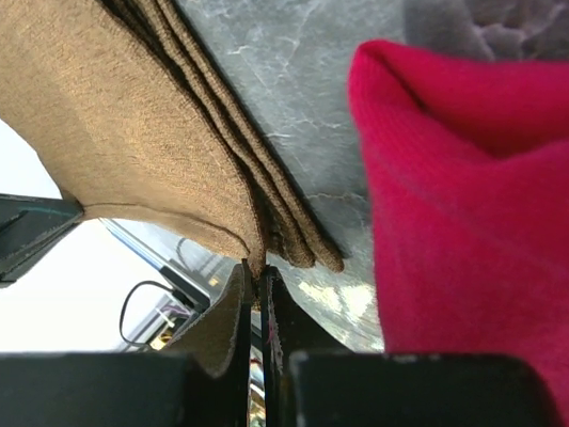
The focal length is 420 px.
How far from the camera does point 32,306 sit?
2.018 ft

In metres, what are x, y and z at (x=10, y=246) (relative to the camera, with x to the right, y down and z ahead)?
(-0.186, 0.022, 0.272)

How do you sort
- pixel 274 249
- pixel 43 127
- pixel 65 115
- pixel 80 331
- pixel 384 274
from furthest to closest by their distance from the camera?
pixel 80 331
pixel 43 127
pixel 65 115
pixel 274 249
pixel 384 274

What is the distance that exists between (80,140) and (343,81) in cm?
17.4

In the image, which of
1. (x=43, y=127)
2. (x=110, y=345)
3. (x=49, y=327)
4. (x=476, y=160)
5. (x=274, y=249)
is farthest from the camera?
(x=110, y=345)

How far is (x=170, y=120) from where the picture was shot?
12.4cm

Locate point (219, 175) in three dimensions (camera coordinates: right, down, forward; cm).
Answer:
(-2.0, -1.2, 13.0)

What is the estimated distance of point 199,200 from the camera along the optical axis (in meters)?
0.161

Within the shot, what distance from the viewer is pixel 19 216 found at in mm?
276

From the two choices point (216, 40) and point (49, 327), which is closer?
point (216, 40)

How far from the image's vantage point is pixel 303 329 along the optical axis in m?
0.088

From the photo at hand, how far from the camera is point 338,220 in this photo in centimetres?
11.6

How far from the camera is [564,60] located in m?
0.050

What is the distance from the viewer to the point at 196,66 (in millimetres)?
101

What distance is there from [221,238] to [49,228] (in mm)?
172

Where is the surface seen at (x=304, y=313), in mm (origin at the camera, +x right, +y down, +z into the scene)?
(5, 23, 98)

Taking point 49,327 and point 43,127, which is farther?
point 49,327

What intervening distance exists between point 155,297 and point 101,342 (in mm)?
122

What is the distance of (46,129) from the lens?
0.222 metres

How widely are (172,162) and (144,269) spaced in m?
0.648

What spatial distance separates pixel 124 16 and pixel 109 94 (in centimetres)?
4.4

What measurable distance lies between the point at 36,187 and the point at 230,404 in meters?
0.614

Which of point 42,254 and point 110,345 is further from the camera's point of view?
point 110,345
